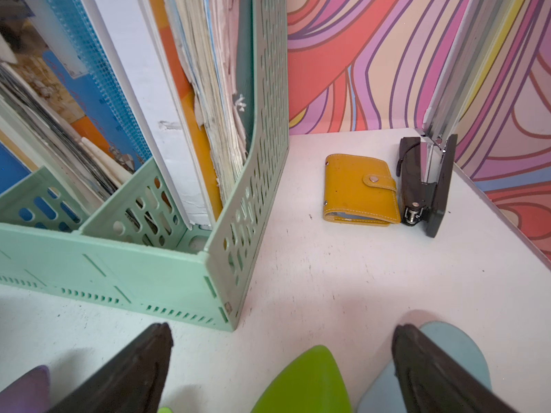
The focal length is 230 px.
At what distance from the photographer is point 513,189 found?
0.279 metres

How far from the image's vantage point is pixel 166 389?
0.533 ft

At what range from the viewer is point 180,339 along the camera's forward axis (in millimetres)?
184

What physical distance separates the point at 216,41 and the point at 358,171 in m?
0.225

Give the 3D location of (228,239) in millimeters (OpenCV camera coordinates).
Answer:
(-32, 21, 163)

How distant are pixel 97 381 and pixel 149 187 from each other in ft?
0.562

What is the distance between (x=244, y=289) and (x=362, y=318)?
3.98 inches

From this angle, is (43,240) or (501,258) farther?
(501,258)

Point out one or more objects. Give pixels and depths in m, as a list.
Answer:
- mustard wallet (360, 190): 0.278 m
- black stapler (424, 186): 0.267 m
- bright green blade (303, 382): 0.152 m

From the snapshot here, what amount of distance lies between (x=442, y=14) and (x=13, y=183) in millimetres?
550

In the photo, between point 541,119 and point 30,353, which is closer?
point 30,353

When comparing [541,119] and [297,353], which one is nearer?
[297,353]

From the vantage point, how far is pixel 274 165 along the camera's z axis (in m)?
0.276

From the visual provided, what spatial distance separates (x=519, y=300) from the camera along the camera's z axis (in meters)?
0.192

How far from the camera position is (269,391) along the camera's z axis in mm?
154

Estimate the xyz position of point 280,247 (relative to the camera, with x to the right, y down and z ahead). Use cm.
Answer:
(0.6, 4.0, 24.1)

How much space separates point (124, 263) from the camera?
15.1 cm

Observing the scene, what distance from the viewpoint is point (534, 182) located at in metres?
0.255
